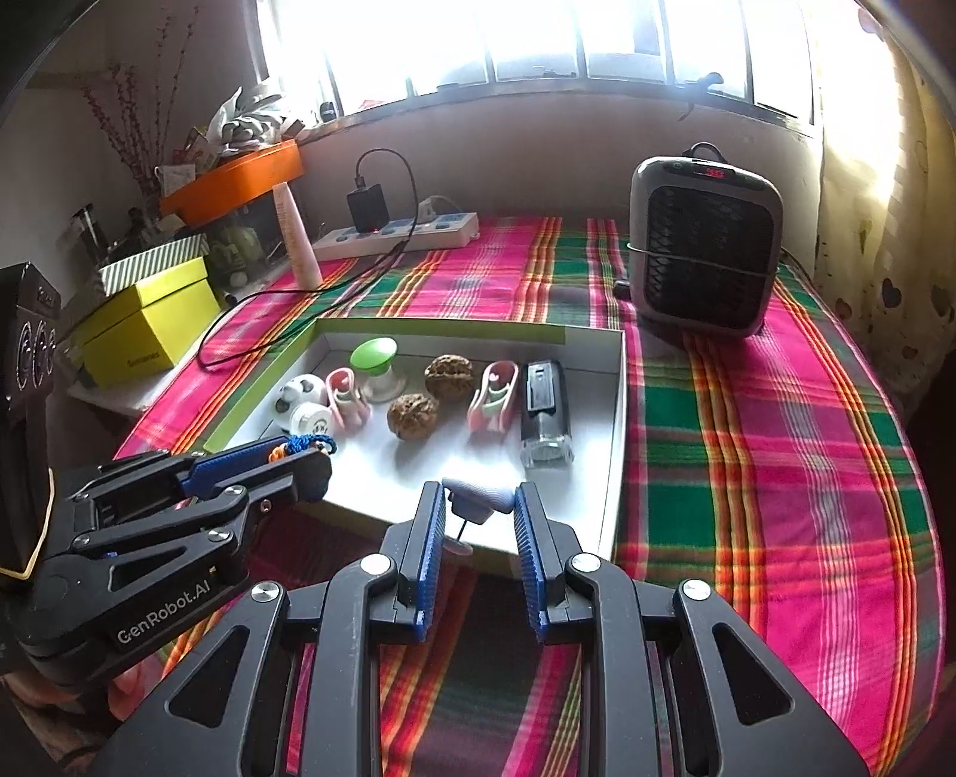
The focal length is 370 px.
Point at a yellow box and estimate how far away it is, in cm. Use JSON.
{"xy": [177, 306], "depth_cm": 37.2}
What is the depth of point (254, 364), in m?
0.32
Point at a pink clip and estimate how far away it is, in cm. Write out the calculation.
Location: (493, 406)
Endpoints: (474, 394), (516, 398)
Apparent size = √((516 - 474)² + (398 - 394)²) = 42 px
Actual size ≈ 2.4 cm
Depth = focal length × actual size / apparent size = 370 × 2.4 / 42 = 21.1 cm
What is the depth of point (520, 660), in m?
0.13
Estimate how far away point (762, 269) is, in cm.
18.5
